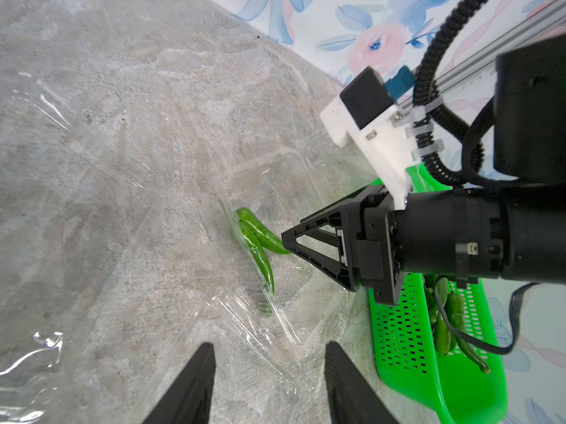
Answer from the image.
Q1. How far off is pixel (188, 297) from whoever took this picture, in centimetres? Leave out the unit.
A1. 21.7

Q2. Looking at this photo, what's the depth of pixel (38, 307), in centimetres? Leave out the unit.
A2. 15.3

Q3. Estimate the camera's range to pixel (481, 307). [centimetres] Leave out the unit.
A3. 45.4

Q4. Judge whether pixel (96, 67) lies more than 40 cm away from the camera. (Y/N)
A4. N

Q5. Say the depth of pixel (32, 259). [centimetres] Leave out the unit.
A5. 15.7

